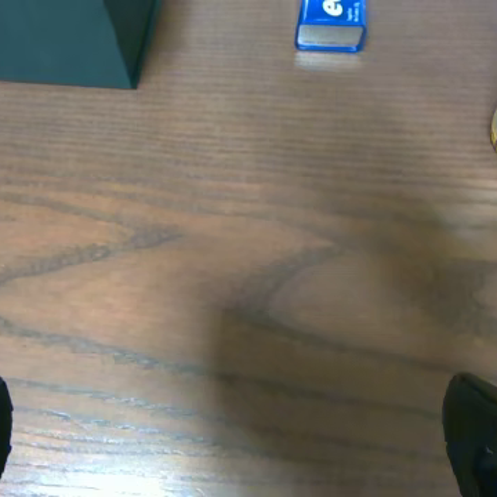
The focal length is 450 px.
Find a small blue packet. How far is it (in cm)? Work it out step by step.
Location: (330, 29)
Opposite edges: (297, 26), (365, 26)
Apparent size = 365 - 297 = 68 px
True size ~ 3.7 cm
Distance from the camera = focal length * true size / apparent size = 450 * 3.7 / 68 = 24.5 cm
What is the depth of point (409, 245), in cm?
21.8
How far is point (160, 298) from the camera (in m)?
0.21
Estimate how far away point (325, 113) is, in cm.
25.0
